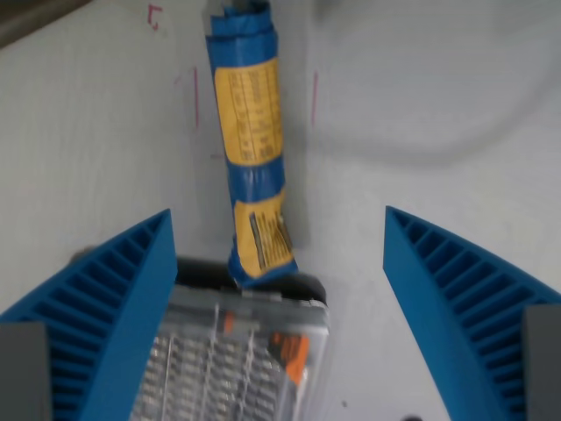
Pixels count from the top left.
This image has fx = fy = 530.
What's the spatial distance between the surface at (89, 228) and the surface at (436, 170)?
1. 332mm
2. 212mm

2. 212mm

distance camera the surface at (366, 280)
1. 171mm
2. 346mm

2. 346mm

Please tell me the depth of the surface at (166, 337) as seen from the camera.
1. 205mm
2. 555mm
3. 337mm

3. 337mm

